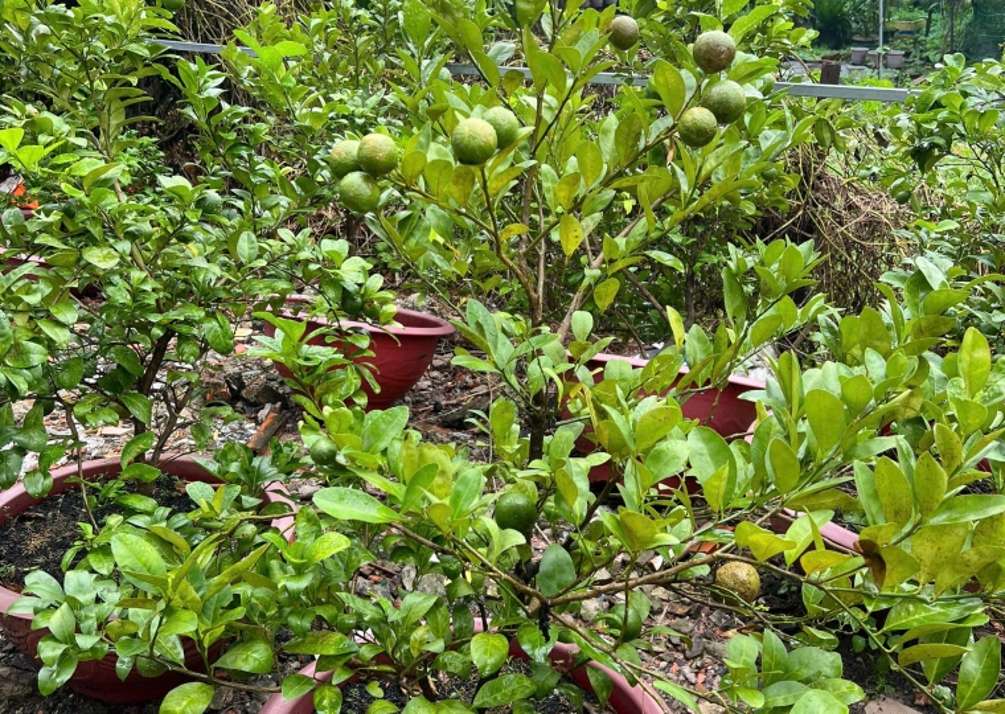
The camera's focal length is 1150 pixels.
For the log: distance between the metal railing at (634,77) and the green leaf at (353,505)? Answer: about 1.81 meters
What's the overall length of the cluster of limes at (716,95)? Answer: about 0.13 meters
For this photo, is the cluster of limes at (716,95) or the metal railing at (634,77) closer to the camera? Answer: the cluster of limes
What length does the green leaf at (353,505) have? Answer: about 0.08 meters
